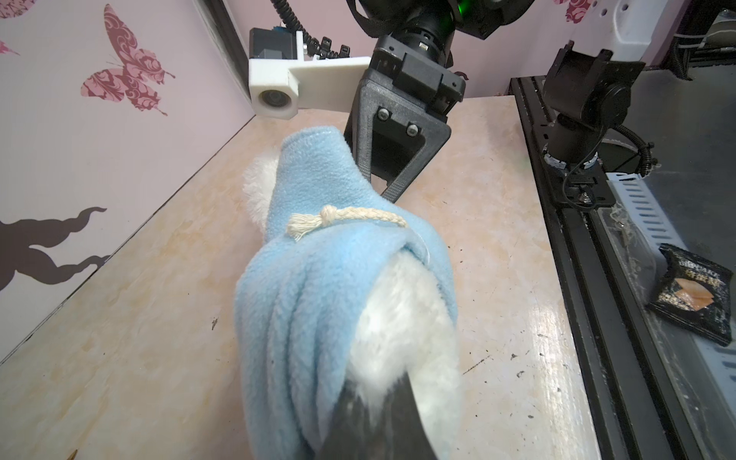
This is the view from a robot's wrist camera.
Input: Range to pixel (174, 69)? Report lengths in centimeters. Number only.
Output: 61.1
Input: Distance of pixel (175, 258) from the lens? Report lengths in centimeters. Number only.
Output: 43.0
Input: In the actual world, pixel (126, 142) is how far from pixel (490, 433)? Report lengths in centimeters. Number only.
Output: 74.6
Input: Taking depth into account, what's the distance between pixel (648, 437) and pixel (171, 306)? Report lengths in centimeters. Number only.
Output: 53.3
Input: Estimate the camera's range to pixel (648, 437). Report lengths in centimeters. Number only.
Output: 20.3
Input: distance camera pixel (490, 433)
Report lengths in centimeters. Number only.
Output: 22.0
Input: Compute the depth of pixel (126, 142) in camera coordinates. Report lengths in centimeters. Number only.
Output: 52.4
Input: Estimate how far from the lens pixel (171, 306) is. Report lengths in centimeters. Number only.
Output: 36.8
